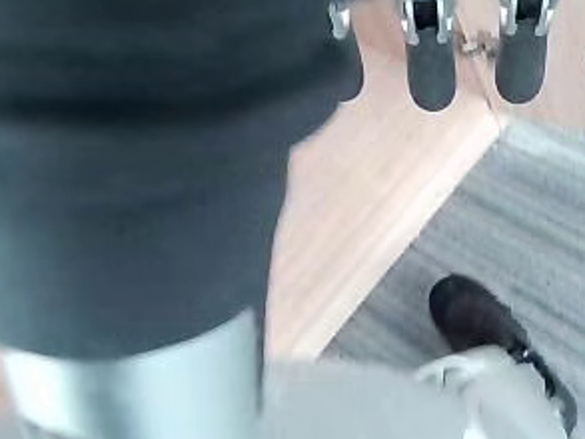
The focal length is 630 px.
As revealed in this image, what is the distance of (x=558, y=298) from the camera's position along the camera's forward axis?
610 millimetres

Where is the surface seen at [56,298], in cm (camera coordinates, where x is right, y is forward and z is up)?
(-2.3, 6.6, -0.8)

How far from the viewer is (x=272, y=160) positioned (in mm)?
66

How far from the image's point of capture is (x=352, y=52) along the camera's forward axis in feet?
0.248

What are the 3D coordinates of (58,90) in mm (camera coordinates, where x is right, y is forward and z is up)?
(-19, 56, 10)

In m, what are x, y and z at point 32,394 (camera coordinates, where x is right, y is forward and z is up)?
(-0.029, 0.076, -0.020)

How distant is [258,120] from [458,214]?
2.222ft

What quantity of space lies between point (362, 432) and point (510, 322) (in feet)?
1.230

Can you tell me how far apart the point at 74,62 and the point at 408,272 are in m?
0.664

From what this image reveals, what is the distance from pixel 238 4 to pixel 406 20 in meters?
0.127

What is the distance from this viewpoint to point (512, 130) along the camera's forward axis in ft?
2.427

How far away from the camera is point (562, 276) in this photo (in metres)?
0.620

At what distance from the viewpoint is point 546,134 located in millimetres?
717

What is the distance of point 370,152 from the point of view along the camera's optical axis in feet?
2.227

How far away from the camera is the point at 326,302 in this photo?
0.652 m

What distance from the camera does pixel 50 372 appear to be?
0.238 ft

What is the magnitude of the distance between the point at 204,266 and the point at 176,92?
0.019 meters

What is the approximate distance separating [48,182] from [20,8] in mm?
14
